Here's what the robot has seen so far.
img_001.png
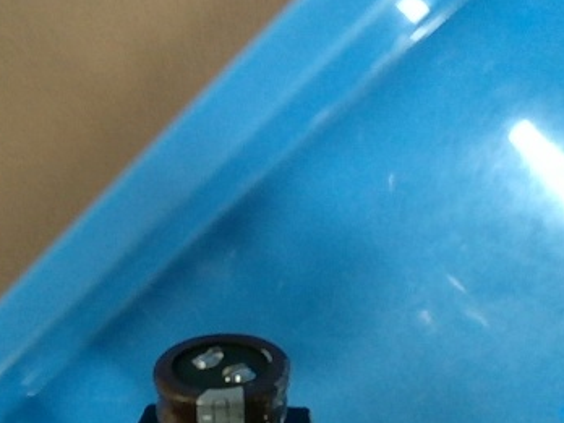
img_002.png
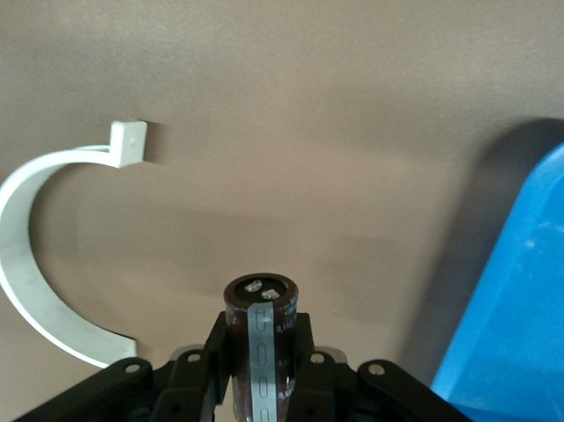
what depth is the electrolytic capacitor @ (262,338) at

From where the picture was taken, the electrolytic capacitor @ (262,338) is about 13.1 cm away.

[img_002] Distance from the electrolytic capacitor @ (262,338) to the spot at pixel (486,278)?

distance from the spot at pixel (486,278) to the electrolytic capacitor @ (262,338) is roughly 13.4 cm

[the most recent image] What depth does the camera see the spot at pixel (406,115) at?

The z-distance from the camera to the spot at pixel (406,115) is 19.0 cm.

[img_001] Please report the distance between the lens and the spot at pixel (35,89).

The photo places the spot at pixel (35,89) at a depth of 16.9 cm.

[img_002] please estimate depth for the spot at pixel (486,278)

In camera coordinates, the spot at pixel (486,278) has a depth of 18.8 cm.

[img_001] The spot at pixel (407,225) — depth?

The z-distance from the camera to the spot at pixel (407,225) is 16.7 cm.

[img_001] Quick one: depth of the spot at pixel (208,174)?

The estimated depth of the spot at pixel (208,174) from the camera is 13.9 cm.

